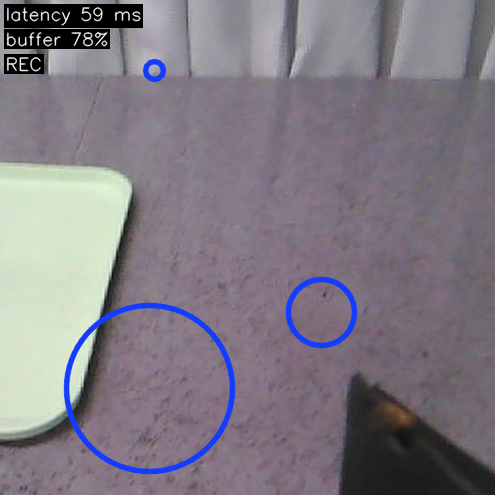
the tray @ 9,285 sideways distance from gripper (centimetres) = left by 9.1
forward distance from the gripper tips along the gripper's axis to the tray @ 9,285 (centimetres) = 32.6
